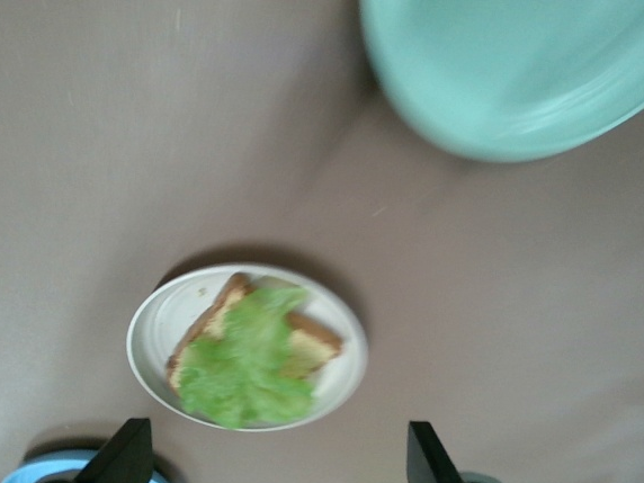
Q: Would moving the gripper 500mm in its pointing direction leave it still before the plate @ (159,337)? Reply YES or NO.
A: NO
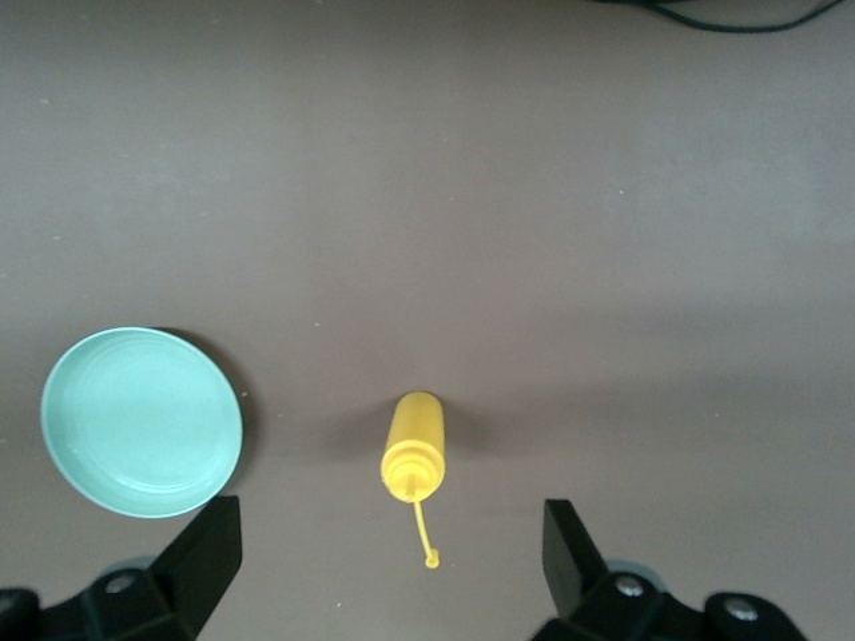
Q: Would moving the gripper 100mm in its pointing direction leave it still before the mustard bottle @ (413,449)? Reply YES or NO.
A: YES
